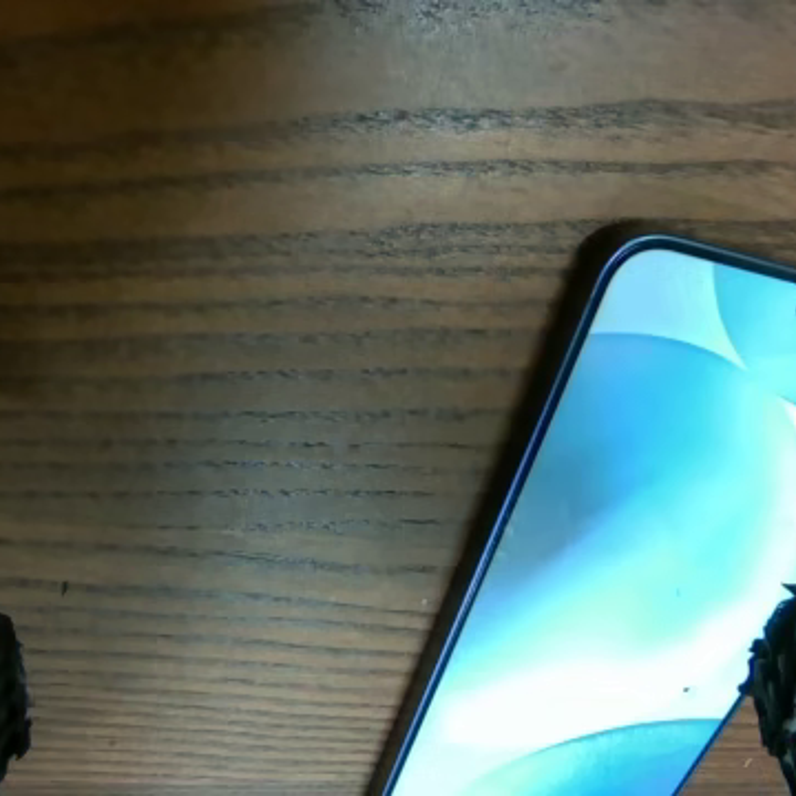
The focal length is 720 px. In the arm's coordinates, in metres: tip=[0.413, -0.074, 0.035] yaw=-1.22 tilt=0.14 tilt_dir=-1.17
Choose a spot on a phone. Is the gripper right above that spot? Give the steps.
Phone: at (755, 376)
Where the gripper would land: (336, 486)
Offset right in the picture: about 0.072 m
Offset up in the picture: about 0.023 m
Picture right, in the arm's axes = (cos(yaw), sin(yaw)) = (cos(-1.22), sin(-1.22)) = (0.344, -0.939)
Picture up, in the arm's axes = (-sin(yaw), cos(yaw)) = (0.939, 0.344)
Move = offset right * picture right + offset up * picture up = 0.072 * (0.344, -0.939) + 0.023 * (0.939, 0.344) = (0.046, -0.060) m
Target = tip + move = (0.413, -0.074) + (0.046, -0.060) = (0.459, -0.134) m
Length of the move = sqrt(0.046^2 + (-0.060)^2) = 0.076 m
Lined up (within 0.02 m)? 0.076 >= 0.02, so no
